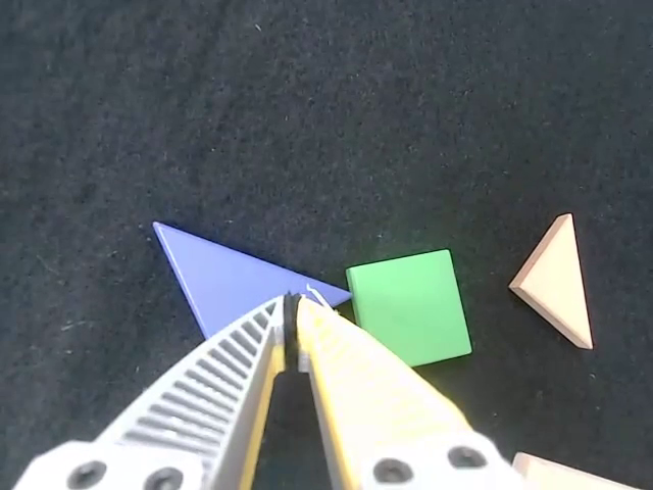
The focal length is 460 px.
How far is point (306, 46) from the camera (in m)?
0.17
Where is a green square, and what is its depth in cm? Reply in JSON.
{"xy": [408, 304], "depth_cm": 15.0}
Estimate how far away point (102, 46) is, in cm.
15.4
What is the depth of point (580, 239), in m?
0.17
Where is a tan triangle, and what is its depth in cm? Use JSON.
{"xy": [556, 281], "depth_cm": 16.2}
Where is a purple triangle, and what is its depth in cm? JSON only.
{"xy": [219, 278], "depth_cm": 14.2}
